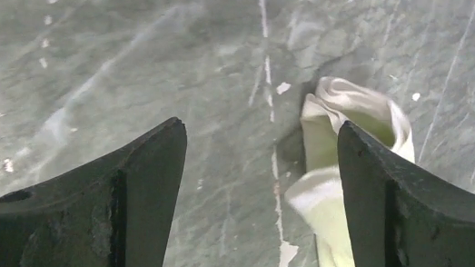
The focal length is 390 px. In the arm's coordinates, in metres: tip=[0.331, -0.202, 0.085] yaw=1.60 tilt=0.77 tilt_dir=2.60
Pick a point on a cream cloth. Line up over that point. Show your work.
Cream cloth: at (342, 102)
Spot straight below the gripper: (202, 80)
Offset right in the image: about 0.083 m
Offset up in the image: about -0.020 m
Image right, in the arm's axes = (cos(yaw), sin(yaw)) = (cos(1.60), sin(1.60)) = (-0.029, 1.000)
Image up, in the arm's axes = (-sin(yaw), cos(yaw)) = (-1.000, -0.029)
Move = offset right * image right + offset up * image up = 0.083 * (-0.029, 1.000) + (-0.020) * (-1.000, -0.029) = (0.018, 0.084) m
New position = tip + move = (0.331, -0.202) + (0.018, 0.084) = (0.349, -0.118) m
Length of the move = sqrt(0.018^2 + 0.084^2) = 0.086 m
Lined up before the move (within 0.02 m)? 0.086 >= 0.02, so no
